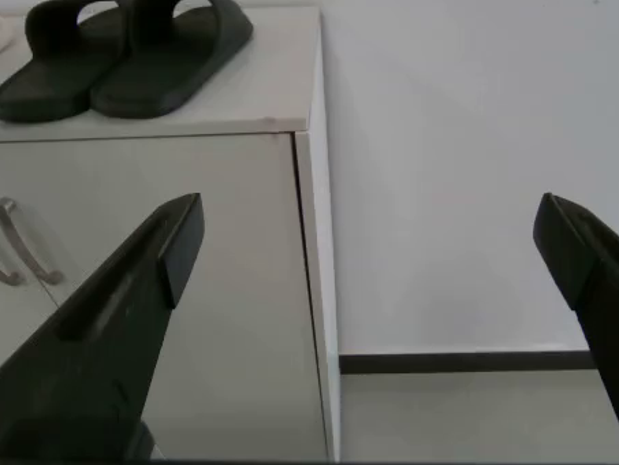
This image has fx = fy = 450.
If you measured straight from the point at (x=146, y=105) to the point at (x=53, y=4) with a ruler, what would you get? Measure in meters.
0.175
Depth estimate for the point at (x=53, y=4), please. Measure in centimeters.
41.2
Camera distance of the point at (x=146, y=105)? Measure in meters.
0.332
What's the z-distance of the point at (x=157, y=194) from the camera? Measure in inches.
14.5
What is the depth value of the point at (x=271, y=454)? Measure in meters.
0.671
